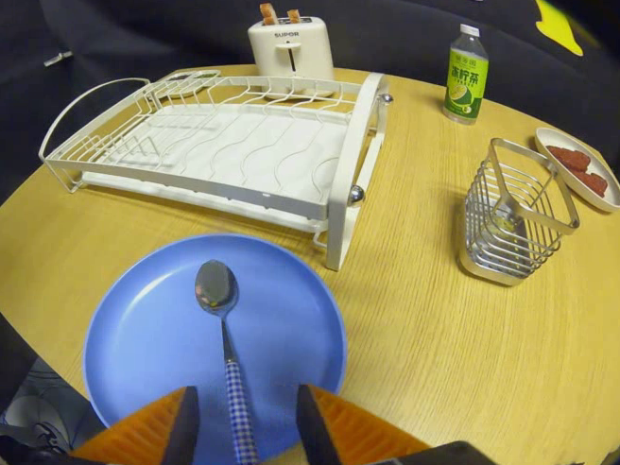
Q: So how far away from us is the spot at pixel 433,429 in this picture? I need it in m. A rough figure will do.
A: Roughly 0.15 metres.
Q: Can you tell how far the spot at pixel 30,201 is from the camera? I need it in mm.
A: Roughly 362 millimetres.
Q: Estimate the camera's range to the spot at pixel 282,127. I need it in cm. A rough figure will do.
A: Roughly 39 centimetres.
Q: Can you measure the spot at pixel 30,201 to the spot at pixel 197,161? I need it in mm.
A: Roughly 324 millimetres.
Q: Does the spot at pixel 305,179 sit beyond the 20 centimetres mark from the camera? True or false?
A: True.
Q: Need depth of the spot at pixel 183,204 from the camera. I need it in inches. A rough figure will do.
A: Roughly 12 inches.
